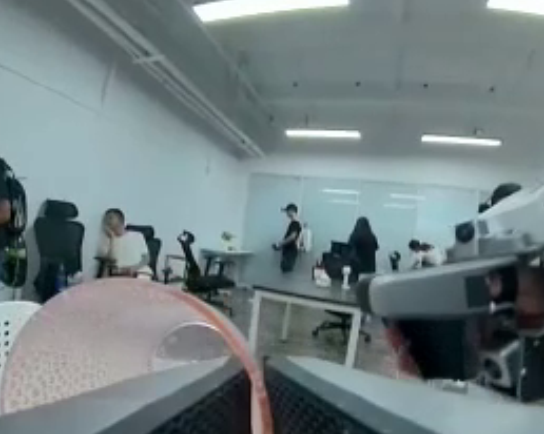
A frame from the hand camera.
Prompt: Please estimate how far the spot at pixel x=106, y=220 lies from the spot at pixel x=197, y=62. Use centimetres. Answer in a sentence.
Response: As the crow flies, the spot at pixel x=106, y=220 to the spot at pixel x=197, y=62 is 246.5 cm.

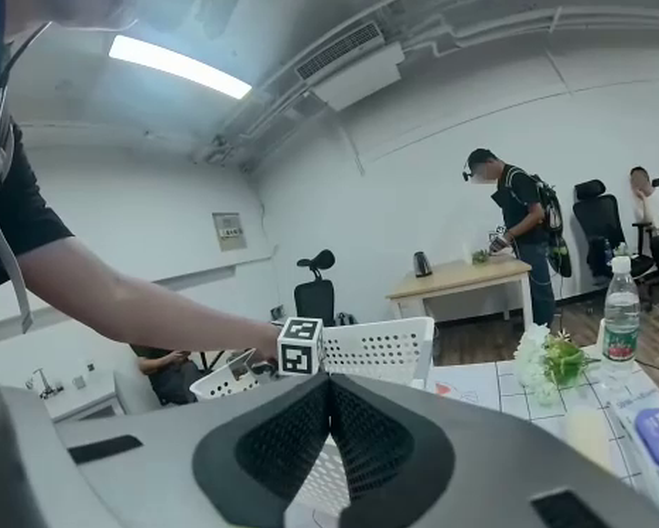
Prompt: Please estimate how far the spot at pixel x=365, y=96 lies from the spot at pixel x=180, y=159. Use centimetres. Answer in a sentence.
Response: As the crow flies, the spot at pixel x=365, y=96 to the spot at pixel x=180, y=159 is 264.6 cm.

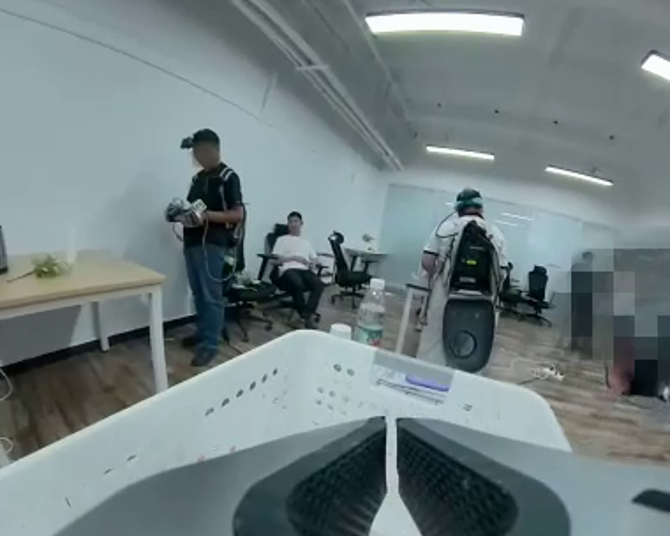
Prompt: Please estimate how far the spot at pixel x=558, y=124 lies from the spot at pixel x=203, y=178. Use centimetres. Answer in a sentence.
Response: As the crow flies, the spot at pixel x=558, y=124 to the spot at pixel x=203, y=178 is 537.2 cm.

